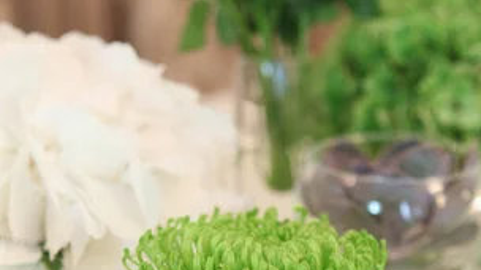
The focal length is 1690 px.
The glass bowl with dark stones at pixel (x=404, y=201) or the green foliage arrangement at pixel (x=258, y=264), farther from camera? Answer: The glass bowl with dark stones is further.
